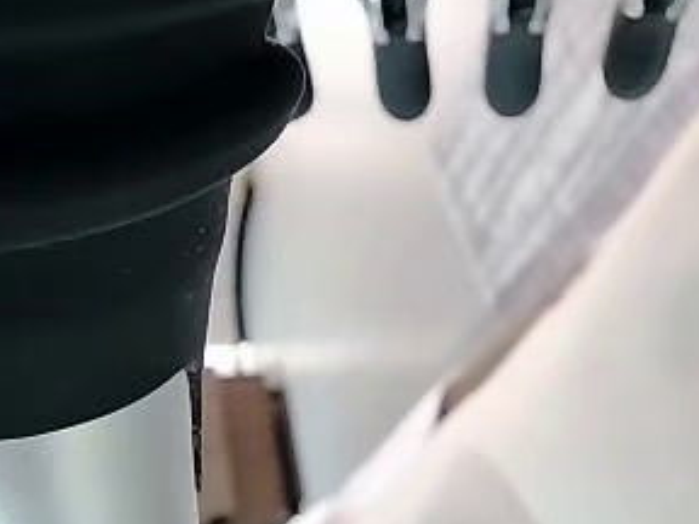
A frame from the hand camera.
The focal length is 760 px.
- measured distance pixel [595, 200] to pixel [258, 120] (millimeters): 992
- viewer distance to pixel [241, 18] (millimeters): 64
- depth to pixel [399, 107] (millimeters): 167
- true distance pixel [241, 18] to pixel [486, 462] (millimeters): 429
